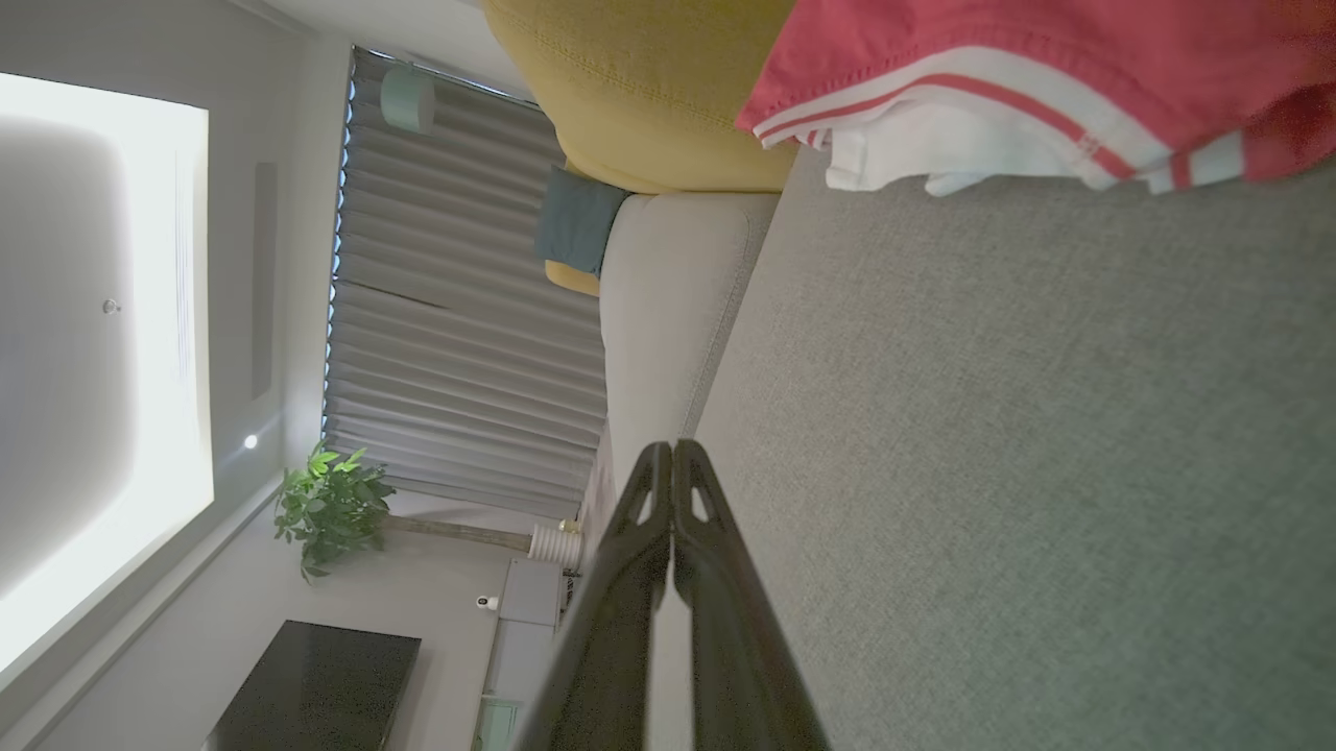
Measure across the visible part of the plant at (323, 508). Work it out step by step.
True size: about 69.5 cm
Endpoints: (277, 530), (382, 482)
Size in pixels = sqrt((382 - 277)^2 + (530 - 482)^2) = 115 px
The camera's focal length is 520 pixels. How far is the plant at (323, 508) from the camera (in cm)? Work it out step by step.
Distance from the camera = focal length * true size / size in pixels = 520 * 69.5 / 115 = 314.3 cm
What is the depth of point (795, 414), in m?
0.263
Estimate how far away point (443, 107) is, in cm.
318.6
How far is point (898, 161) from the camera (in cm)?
17.3
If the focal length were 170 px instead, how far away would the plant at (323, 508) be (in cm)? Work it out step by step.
Distance from the camera = focal length * true size / size in pixels = 170 * 69.5 / 115 = 102.7 cm
